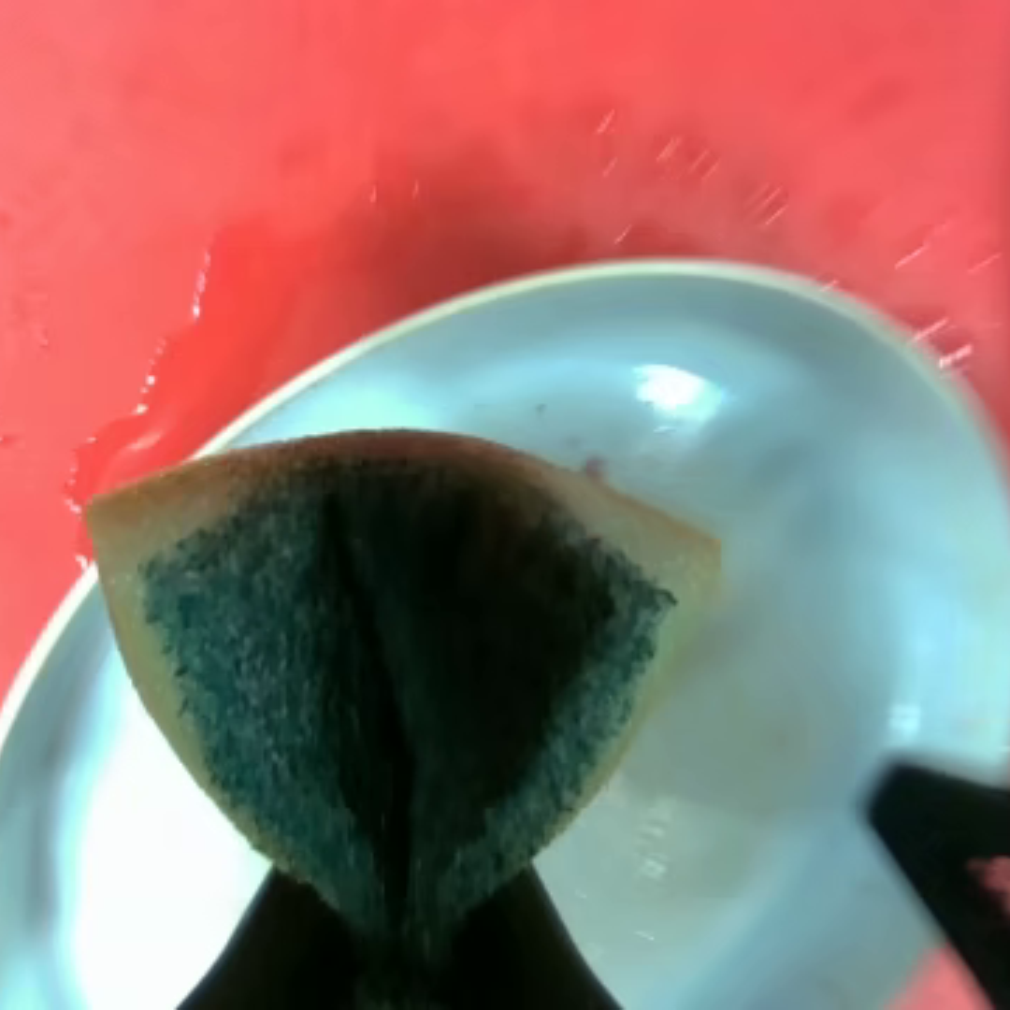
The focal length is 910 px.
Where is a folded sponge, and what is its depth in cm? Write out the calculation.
Position in the image: (402, 660)
Edge pixels: (191, 464), (598, 786)
Apparent span = √((598 − 191)² + (786 − 464)²) = 519 px
Actual span ≈ 4.4 cm
Distance = focal length × actual span / apparent span = 910 × 4.4 / 519 = 7.7 cm
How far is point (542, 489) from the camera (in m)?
0.080
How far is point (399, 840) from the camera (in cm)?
7.0
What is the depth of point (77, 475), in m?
0.130
